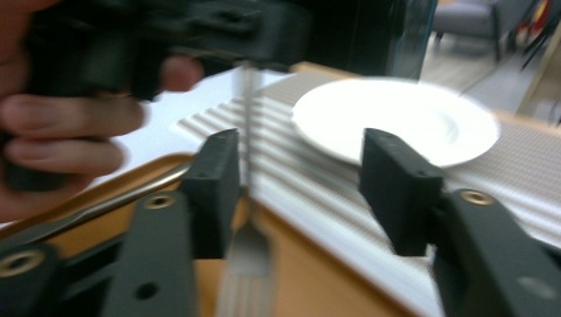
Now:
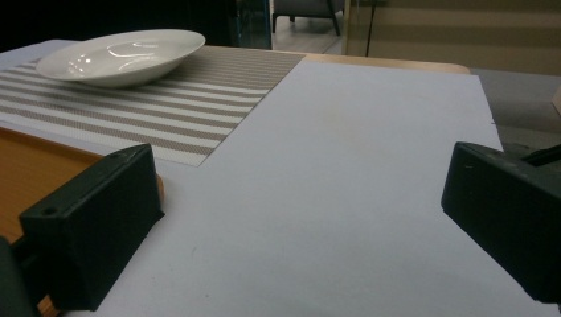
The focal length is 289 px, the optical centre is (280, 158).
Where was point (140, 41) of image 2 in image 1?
[381, 92]
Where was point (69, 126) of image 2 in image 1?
[347, 224]
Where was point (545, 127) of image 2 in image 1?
out of view
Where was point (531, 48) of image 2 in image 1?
out of view
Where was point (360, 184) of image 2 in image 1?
out of view
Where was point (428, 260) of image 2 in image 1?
out of view
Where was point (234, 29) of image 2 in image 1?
[393, 50]
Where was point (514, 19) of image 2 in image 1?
out of view
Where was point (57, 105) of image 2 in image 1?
[312, 174]
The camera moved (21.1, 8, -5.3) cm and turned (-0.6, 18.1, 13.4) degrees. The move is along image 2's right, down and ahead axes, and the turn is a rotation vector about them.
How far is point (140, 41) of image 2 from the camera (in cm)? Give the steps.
Same point in image 1: (381, 92)
Lens distortion: small
With the camera's turn undone = (381, 92) rotated by (0.6, -18.1, -13.4) degrees = (270, 82)
Disparity in x = 270 - 140 = 130 px
Pixels from centre = 270 - 280 = -10 px
Depth = (focal length * move right - pixels from centre * move ahead) / disparity = (289 * 21.1 - (-10) * (-5.3)) / 130 = (6097.9 - 53) / 130 = 6044.9 / 130 = 46.5 cm
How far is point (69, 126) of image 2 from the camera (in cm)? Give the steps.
Same point in image 1: (347, 224)
Lens distortion: small
With the camera's turn undone = (347, 224) rotated by (0.6, -18.1, -13.4) degrees = (268, 213)
Disparity in x = 268 - 69 = 199 px
Pixels from centre = 268 - 280 = -12 px
Depth = (focal length * move right - pixels from centre * move ahead) / disparity = (289 * 21.1 - (-12) * (-5.3)) / 199 = (6097.9 - 63.6) / 199 = 6034.3 / 199 = 30.3 cm
